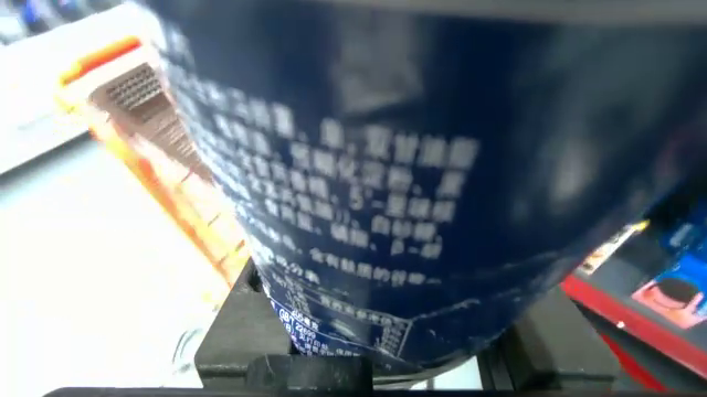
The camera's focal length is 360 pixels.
I want the one farther from the camera, the point at [74, 45] or the point at [602, 290].
The point at [74, 45]
I want to know how far the point at [614, 294] is from the camera.
Approx. 69.3 cm
What is the true 3D distance from the point at [673, 343] to the point at [602, 290]?
Approx. 17.2 cm
In this image, which is closer: the point at [71, 18] or the point at [588, 294]?
The point at [588, 294]
what's the real distance the point at [71, 18] to the point at [603, 314]
Approx. 181.9 cm
What depth would a depth sensor at the camera report for the point at [603, 314]?
Approx. 72.9 cm
Checking: how far is the point at [673, 343] from my camera right now?
Approx. 69.8 cm
